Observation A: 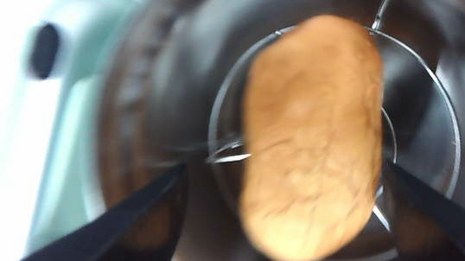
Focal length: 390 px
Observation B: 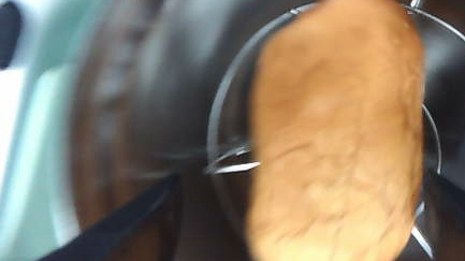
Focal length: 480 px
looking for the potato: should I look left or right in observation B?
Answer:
right
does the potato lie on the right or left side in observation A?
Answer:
right
